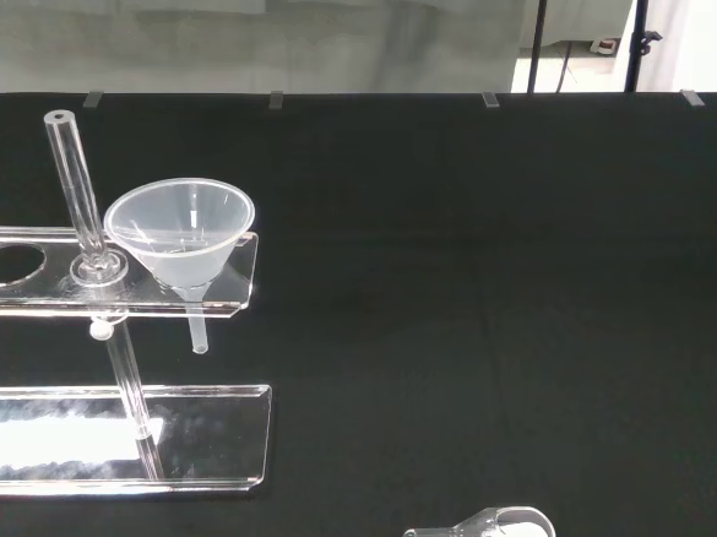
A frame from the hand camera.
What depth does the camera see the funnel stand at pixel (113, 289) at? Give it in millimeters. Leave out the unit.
467
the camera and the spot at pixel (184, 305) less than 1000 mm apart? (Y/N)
Y
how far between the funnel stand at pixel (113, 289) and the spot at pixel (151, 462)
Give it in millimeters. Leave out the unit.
172
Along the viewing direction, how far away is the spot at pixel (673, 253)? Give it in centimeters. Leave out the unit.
78.2
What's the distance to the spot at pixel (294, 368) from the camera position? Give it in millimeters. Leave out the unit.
650
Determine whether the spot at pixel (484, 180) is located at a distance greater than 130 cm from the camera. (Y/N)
N
